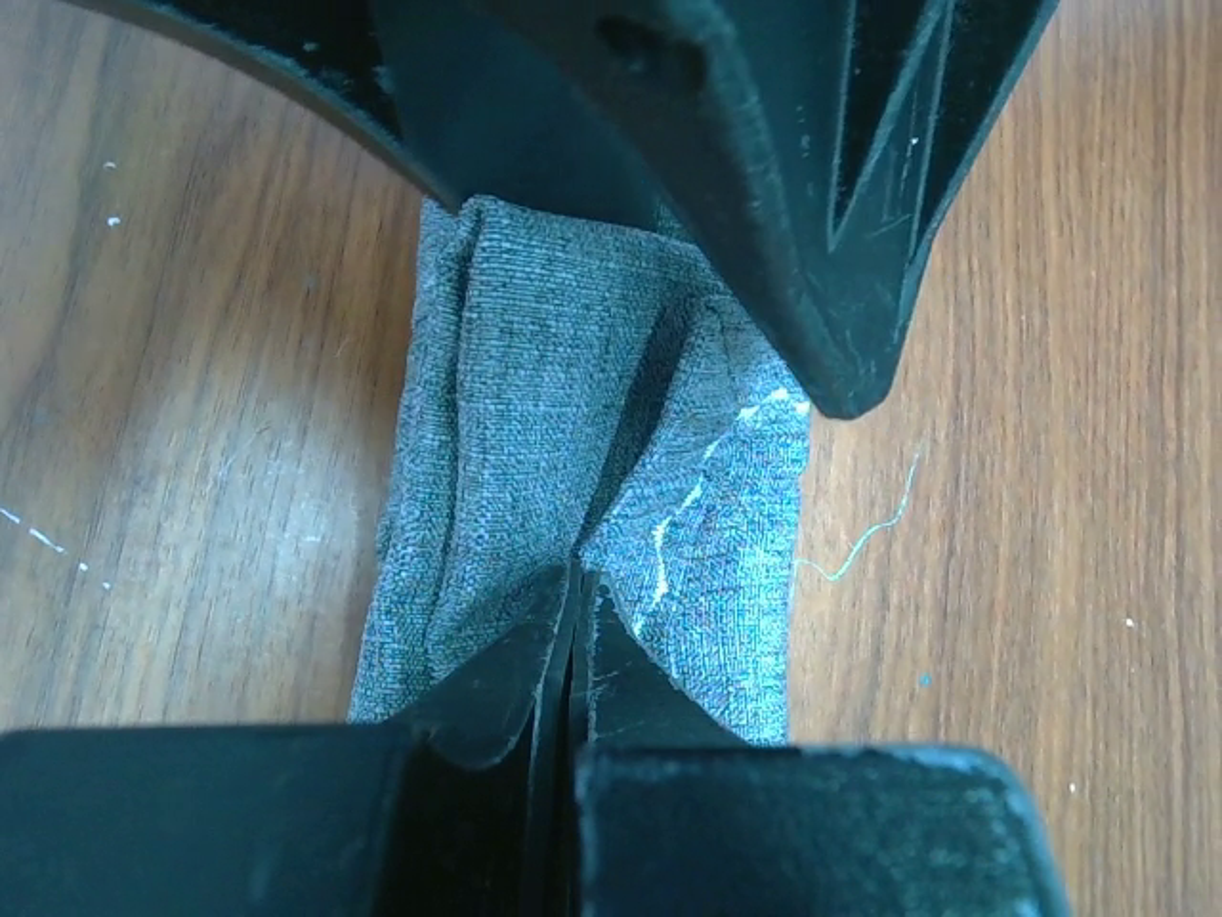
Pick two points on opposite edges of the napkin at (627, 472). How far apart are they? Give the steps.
Physical size ≈ 8.3 cm
Endpoints: (393, 455), (800, 485)
Size in the image = √((800 - 393)² + (485 - 455)²) = 408 px
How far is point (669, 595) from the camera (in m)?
0.15
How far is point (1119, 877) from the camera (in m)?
0.19
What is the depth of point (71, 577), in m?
0.14
